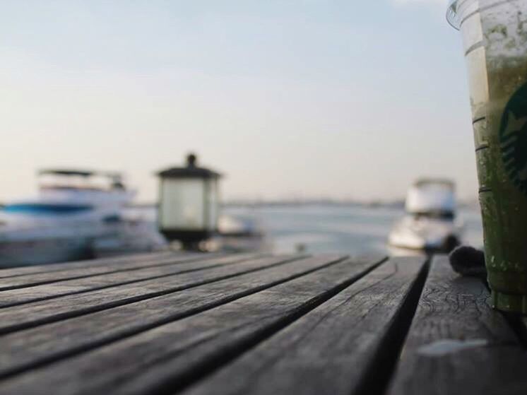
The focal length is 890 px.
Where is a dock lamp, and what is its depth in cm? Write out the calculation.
Position in the image: (188, 203)
Opposite edges: (186, 248), (191, 153)
Apparent size = √((191 − 186)² + (248 − 153)²) = 95 px
Physical size ≈ 41.9 cm
Depth = focal length × physical size ÷ apparent size = 890 × 41.9 ÷ 95 = 392.5 cm
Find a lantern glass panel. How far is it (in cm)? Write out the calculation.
Position in the image: (183, 204)
Opposite edges: (181, 229), (184, 178)
Apparent size = √((184 − 181)² + (229 − 178)²) = 51 px
Physical size ≈ 22.5 cm
Depth = focal length × physical size ÷ apparent size = 890 × 22.5 ÷ 51 = 392.6 cm
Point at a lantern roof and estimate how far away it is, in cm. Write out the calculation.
Position in the image: (190, 170)
Opposite edges: (158, 172), (221, 174)
Apparent size = √((221 − 158)² + (174 − 172)²) = 63 px
Physical size ≈ 28.1 cm
Depth = focal length × physical size ÷ apparent size = 890 × 28.1 ÷ 63 = 397.0 cm
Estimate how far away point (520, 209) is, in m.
1.844
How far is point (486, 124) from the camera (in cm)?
186.0
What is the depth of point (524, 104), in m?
1.835
